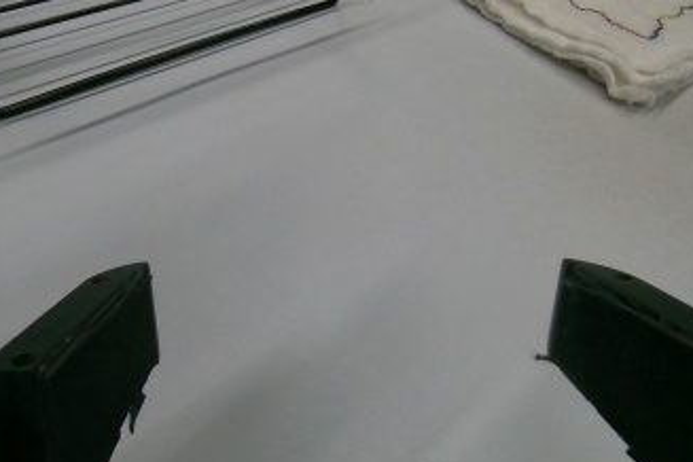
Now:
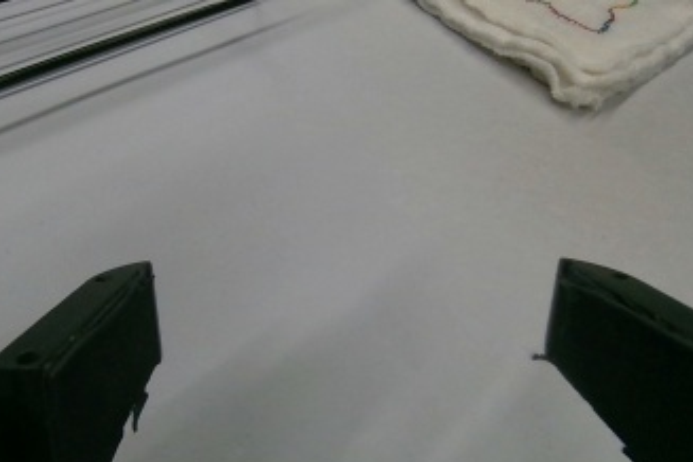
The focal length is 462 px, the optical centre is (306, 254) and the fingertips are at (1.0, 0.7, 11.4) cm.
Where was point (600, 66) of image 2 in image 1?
[654, 67]
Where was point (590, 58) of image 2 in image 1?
[643, 60]
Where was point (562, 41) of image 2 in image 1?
[617, 45]
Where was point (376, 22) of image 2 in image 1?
[443, 28]
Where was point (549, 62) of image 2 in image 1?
[606, 63]
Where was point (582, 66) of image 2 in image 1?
[636, 67]
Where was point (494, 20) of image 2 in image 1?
[554, 26]
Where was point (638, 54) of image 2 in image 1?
[688, 57]
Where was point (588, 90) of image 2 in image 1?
[643, 88]
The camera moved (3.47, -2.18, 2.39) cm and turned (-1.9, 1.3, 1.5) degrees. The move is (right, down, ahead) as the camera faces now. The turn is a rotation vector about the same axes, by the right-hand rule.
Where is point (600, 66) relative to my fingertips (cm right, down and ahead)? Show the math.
Match in image 1: (654, 67)
Lens distortion: small
Without the rotation = (654, 67) rotated by (1.9, -1.3, -1.5) degrees = (637, 43)
Disparity in x = 637 - 600 = 37 px
Pixels from centre = 637 - 306 = 331 px
Depth = (focal length × move right - pixels from centre × move ahead) / disparity = (462 × 3.47 - 331 × 2.39) / 37 = (1603.14 - 791.09) / 37 = 812.05 / 37 = 21.9 cm
Right of the camera ≈ 14.1 cm
Down from the camera ≈ -9.0 cm
Offset = (right, down, depth) - fingertips = (14.1, -9.0, 21.9) - (1.0, 0.7, 11.4) = (13.1, -9.7, 10.5) cm
Between the fingers? no
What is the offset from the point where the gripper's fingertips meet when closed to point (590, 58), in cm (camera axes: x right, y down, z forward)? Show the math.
Match in image 1: (643, 60)
Lens distortion: small
Without the rotation = (643, 60) rotated by (1.9, -1.3, -1.5) degrees = (627, 36)
Disparity in x = 627 - 590 = 37 px
Pixels from centre = 627 - 306 = 321 px
Depth = (focal length × move right - pixels from centre × move ahead) / disparity = (462 × 3.47 - 321 × 2.39) / 37 = (1603.14 - 767.19) / 37 = 835.95 / 37 = 22.6 cm
Right of the camera ≈ 14.1 cm
Down from the camera ≈ -9.7 cm
Offset = (right, down, depth) - fingertips = (14.1, -9.7, 22.6) - (1.0, 0.7, 11.4) = (13.1, -10.4, 11.2) cm
Between the fingers? no
